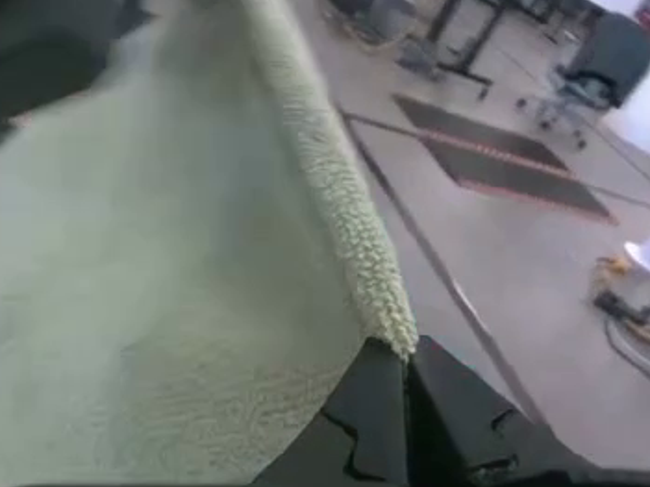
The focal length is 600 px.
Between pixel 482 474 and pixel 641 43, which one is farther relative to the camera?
pixel 641 43

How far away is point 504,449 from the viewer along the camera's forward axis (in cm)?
6.4

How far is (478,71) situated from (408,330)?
16.912ft

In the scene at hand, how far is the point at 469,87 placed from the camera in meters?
4.710

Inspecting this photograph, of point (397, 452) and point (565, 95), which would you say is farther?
point (565, 95)

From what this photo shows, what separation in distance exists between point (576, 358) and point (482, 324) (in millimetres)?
434

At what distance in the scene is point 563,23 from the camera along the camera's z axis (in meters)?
5.073

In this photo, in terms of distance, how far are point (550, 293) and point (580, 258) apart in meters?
0.561

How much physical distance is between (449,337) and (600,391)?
0.657 metres

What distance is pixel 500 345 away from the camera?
2.145 m

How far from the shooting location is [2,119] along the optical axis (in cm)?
12.5

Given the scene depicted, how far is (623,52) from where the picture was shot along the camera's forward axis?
15.206ft

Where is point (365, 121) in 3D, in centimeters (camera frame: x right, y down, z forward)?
(22.0, -65.3, 323.2)

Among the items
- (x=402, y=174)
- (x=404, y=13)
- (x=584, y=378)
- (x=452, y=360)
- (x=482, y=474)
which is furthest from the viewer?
(x=404, y=13)

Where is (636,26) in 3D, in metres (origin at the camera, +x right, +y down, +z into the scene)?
(2.367, -1.646, 4.539)

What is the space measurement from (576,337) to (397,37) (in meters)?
3.014

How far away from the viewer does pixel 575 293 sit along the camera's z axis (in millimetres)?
2736

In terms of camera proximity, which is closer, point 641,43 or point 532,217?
point 532,217

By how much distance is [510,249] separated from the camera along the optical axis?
2808 millimetres

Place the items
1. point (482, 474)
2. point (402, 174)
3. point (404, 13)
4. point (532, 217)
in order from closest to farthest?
1. point (482, 474)
2. point (402, 174)
3. point (532, 217)
4. point (404, 13)

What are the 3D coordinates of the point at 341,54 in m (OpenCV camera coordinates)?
(0.112, -1.237, 3.964)

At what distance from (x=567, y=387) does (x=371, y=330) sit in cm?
225.1

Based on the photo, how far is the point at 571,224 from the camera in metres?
3.391
